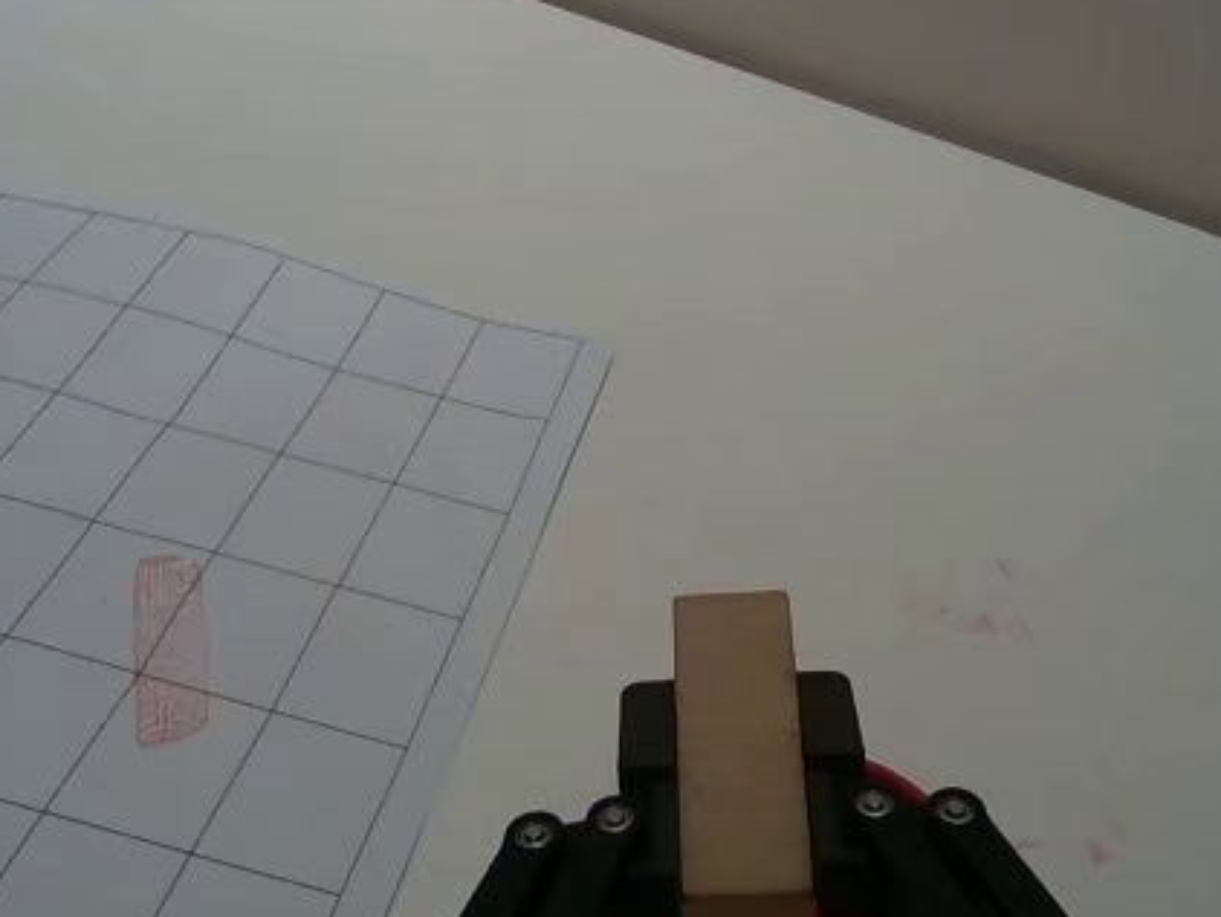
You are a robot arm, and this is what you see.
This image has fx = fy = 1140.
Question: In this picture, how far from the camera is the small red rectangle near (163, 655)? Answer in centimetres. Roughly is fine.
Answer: approximately 22 centimetres

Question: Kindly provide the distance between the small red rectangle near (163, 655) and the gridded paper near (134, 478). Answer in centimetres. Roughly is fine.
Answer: approximately 4 centimetres

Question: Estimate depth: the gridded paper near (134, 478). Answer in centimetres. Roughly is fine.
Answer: approximately 24 centimetres

